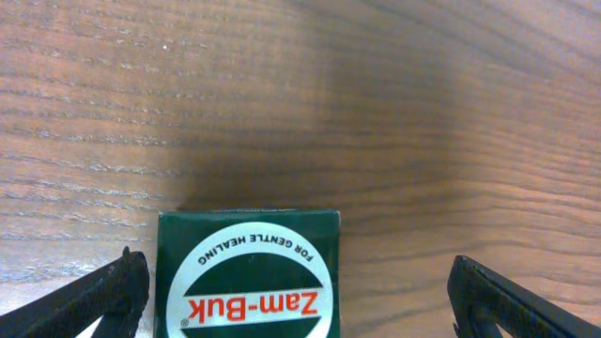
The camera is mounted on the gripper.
the box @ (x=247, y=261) horizontal side vs hand: left
distance from camera to the box: 3.8 inches
